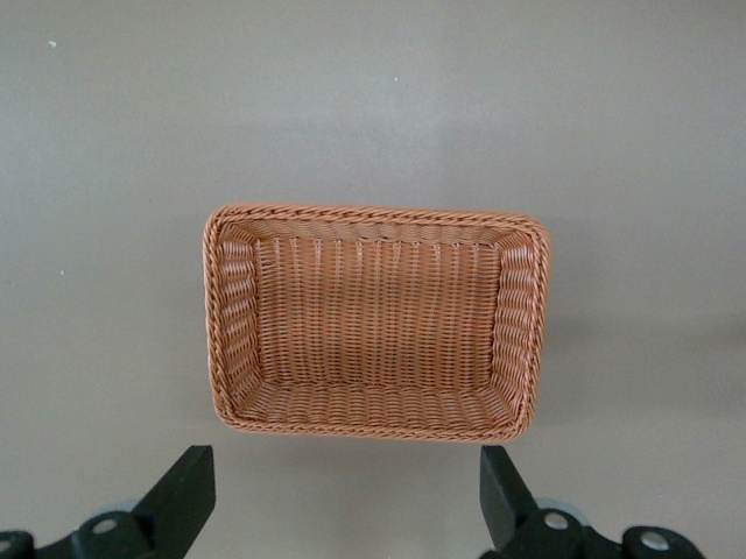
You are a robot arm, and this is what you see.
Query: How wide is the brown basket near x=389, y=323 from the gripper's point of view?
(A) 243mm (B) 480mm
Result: A
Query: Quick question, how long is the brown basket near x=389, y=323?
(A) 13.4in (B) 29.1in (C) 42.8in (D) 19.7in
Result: A
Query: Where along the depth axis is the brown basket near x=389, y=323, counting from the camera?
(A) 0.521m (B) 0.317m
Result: A
